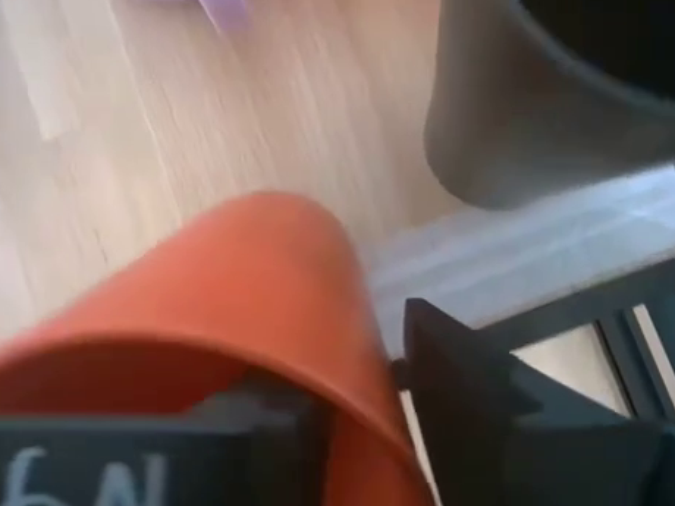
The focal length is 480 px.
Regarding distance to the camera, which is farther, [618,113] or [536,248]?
[536,248]

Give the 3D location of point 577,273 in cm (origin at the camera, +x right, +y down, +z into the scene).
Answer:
(9.4, 0.8, 18.9)

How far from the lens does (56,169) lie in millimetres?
354

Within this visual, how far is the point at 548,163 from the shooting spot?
10.6cm

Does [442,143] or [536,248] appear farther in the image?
[536,248]

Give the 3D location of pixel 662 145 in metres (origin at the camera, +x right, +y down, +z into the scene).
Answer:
(0.052, -0.017, 0.078)

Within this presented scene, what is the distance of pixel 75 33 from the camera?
0.361m

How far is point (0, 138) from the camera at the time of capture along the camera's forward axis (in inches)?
14.11

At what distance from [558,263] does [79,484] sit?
188 millimetres

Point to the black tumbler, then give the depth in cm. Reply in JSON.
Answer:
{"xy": [556, 91], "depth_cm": 7.6}

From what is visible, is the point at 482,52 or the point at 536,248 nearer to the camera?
the point at 482,52

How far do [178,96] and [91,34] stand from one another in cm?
23.1

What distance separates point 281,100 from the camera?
0.193 metres

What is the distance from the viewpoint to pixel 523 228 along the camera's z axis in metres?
0.187

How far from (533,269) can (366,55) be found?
0.109 meters

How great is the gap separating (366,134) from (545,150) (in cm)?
10.1

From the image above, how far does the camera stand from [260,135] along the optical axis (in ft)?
0.632

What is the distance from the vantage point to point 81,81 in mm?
358
